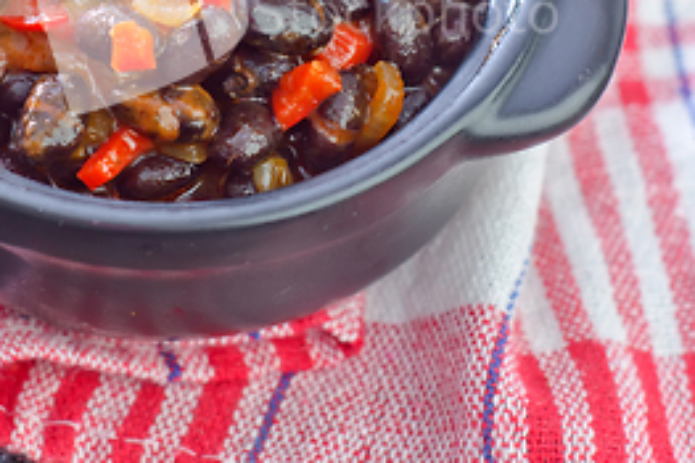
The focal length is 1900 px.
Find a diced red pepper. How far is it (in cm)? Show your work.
Location: (114, 157)
Opposite edges: (83, 181), (146, 136)
Apparent span = sqrt((146 - 83)^2 + (181 - 136)^2) = 77 px
Actual span: about 1.1 cm
Distance = focal length * actual span / apparent span = 1900 * 1.1 / 77 = 27.1 cm
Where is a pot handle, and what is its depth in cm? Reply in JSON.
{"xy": [564, 48], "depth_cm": 27.8}
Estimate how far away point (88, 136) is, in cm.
26.4
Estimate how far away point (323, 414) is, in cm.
29.7
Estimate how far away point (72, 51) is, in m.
0.27
